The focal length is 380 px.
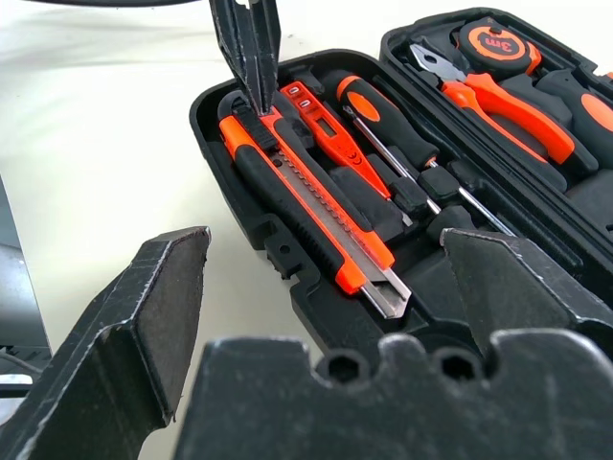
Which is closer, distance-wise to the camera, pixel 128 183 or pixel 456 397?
pixel 456 397

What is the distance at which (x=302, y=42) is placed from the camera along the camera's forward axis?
30.4 cm

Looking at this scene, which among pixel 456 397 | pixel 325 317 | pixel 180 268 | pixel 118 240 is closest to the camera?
pixel 456 397

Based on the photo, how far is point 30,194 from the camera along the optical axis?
0.215 meters

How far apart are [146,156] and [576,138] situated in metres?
0.271

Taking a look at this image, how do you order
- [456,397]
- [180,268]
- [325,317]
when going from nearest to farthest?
[456,397], [180,268], [325,317]

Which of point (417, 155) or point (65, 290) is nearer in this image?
point (65, 290)

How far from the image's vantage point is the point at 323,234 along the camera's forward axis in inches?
7.17

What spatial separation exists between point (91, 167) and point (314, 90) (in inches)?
5.80

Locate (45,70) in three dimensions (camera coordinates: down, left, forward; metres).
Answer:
(-0.113, 0.187, 0.274)

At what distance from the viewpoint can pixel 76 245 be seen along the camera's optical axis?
19.9 cm

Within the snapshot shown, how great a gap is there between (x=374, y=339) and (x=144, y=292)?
0.118 meters

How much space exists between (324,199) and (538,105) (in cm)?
17.5

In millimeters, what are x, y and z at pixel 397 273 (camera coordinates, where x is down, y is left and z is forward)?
(24, -47, 192)

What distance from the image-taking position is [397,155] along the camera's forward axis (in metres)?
0.228

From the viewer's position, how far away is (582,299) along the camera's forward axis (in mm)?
61

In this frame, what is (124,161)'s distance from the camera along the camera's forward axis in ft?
0.761

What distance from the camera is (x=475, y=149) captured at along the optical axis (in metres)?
0.223

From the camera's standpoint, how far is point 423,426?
0.042 m

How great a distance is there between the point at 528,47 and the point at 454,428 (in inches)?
13.31

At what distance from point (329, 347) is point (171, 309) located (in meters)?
0.097

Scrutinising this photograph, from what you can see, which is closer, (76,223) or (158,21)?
(76,223)

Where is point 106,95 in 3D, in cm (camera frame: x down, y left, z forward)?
(-9.1, 13.7, 26.4)
